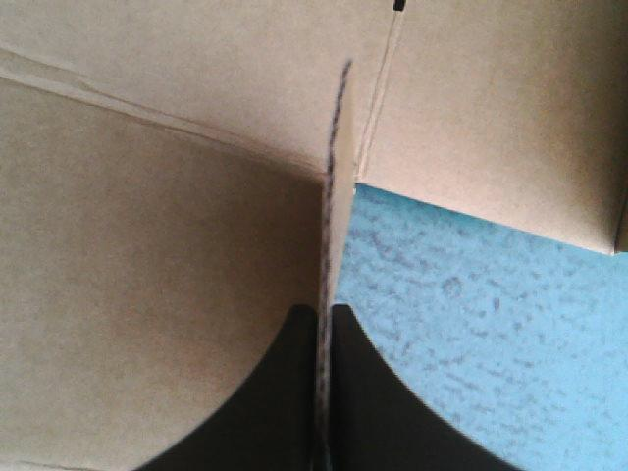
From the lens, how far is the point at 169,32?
0.166m

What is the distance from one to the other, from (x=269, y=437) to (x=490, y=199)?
174mm

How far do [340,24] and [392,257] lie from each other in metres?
0.095

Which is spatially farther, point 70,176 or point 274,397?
point 70,176

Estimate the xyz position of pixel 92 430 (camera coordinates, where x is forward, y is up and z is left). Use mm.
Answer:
(170, -75, 76)

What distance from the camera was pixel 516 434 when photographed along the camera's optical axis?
0.761ft

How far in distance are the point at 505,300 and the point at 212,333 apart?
13.3 centimetres

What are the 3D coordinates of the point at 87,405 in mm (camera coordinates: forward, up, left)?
(168, -66, 77)

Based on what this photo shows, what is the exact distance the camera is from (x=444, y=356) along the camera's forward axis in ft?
0.709

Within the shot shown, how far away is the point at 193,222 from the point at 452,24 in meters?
0.132

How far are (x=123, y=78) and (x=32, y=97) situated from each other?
0.091 ft

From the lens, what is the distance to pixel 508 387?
9.00 inches

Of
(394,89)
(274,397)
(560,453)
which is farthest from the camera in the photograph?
(560,453)

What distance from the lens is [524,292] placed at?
226 millimetres

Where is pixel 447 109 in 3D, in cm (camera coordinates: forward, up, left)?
(20.4, 4.3, -5.7)

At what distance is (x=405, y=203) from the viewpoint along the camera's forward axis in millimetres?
202

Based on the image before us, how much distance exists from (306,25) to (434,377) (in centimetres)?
15.7

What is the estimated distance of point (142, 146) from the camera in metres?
0.166

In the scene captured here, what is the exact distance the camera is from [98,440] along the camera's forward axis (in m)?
0.171

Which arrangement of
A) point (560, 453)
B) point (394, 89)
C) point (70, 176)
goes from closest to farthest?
point (70, 176) → point (394, 89) → point (560, 453)

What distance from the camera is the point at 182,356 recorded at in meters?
0.177

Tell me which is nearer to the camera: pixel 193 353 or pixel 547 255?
pixel 193 353
